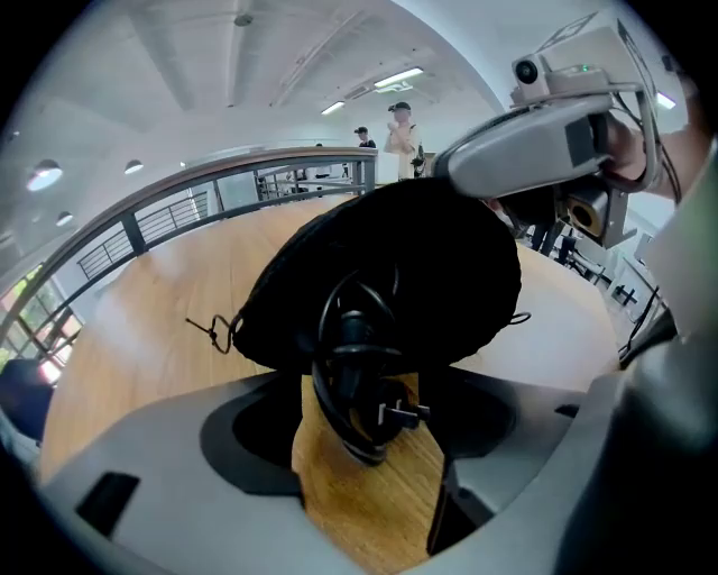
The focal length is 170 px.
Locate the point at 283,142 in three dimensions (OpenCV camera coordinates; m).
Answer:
(-2.349, -4.404, 3.984)

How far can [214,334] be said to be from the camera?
139 millimetres

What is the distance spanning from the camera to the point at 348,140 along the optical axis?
4.761 meters

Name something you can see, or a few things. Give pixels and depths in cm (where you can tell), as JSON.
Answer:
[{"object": "coiled cord", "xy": [353, 372]}, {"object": "drawstring", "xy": [213, 328], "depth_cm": 14.5}]

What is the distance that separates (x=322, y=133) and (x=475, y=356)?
260.79 inches

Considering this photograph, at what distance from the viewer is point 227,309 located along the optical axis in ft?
0.552

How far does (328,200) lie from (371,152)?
1.699 feet

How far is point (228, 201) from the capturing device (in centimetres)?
442.3

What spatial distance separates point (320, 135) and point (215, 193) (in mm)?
3640

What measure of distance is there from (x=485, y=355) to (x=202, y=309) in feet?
1.018

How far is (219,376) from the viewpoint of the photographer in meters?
0.107

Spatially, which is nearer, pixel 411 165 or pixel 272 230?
pixel 272 230

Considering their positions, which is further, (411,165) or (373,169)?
(411,165)

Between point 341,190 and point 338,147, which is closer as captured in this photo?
point 338,147

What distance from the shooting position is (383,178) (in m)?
1.263

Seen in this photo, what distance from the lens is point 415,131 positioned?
148.9 cm

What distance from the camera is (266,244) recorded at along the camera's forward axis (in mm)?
311

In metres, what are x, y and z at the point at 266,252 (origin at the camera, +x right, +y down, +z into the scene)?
(-0.171, -0.063, 0.283)
